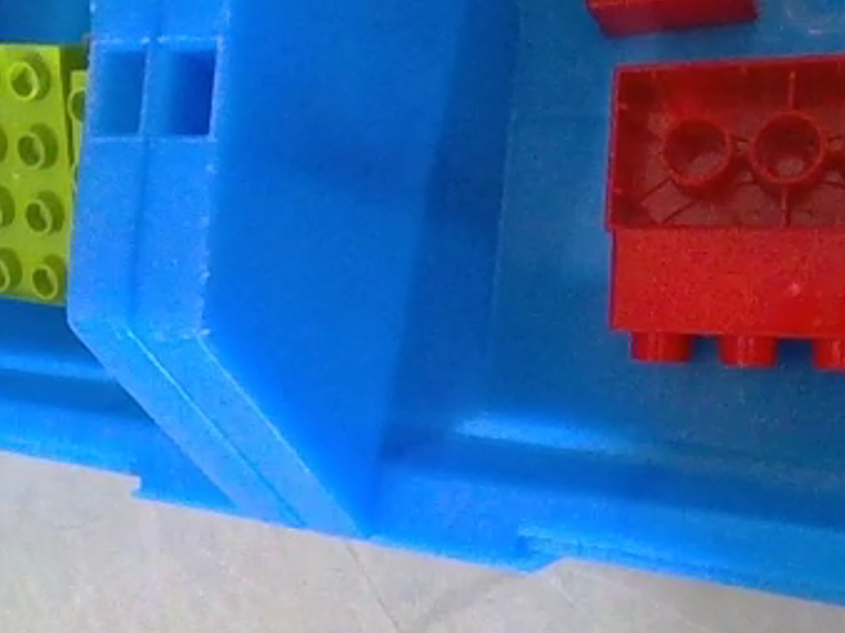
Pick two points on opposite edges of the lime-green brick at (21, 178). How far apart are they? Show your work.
True size ≈ 6.2 cm
Edges: (21, 43), (21, 300)
Apparent size = 300 - 43 = 257 px
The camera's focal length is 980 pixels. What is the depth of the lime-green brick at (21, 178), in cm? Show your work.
Distance = focal length * true size / apparent size = 980 * 6.2 / 257 = 23.6 cm
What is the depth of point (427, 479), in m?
0.17
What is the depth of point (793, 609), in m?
0.20
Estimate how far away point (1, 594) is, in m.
0.28
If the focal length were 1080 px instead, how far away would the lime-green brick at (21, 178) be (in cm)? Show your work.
Distance = focal length * true size / apparent size = 1080 * 6.2 / 257 = 26.1 cm
